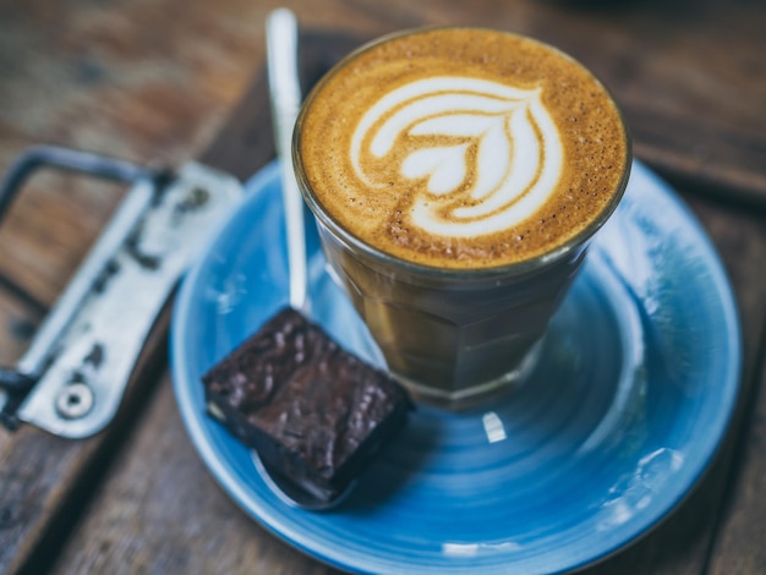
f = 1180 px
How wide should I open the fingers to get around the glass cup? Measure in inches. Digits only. 3.1
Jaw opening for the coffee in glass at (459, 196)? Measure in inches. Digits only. 3.5
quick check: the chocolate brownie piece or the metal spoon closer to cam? chocolate brownie piece
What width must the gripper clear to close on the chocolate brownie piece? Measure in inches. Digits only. 1.7
